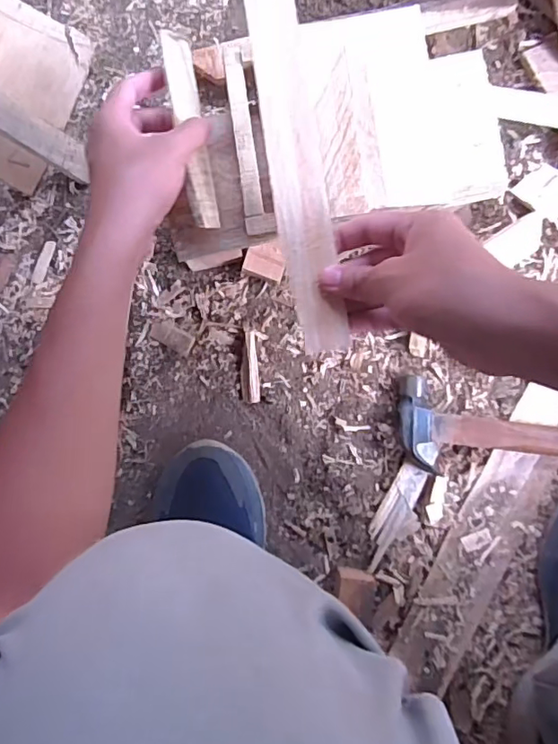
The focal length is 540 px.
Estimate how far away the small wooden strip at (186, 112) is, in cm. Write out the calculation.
Edge pixels: (172, 32), (207, 229)
Real span ≈ 15.2 cm
Apparent span = sqrt((207 - 172)^2 + (229 - 32)^2) = 200 px
Distance from the camera = focal length * real span / apparent span = 540 * 15.2 / 200 = 41.0 cm
